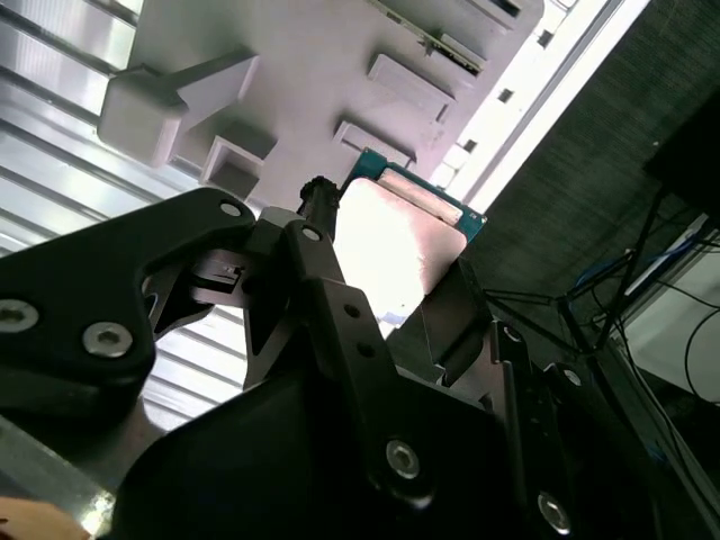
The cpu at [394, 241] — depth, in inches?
5.8

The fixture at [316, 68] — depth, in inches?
11.4

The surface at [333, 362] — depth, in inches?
3.0

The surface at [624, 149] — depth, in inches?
43.9

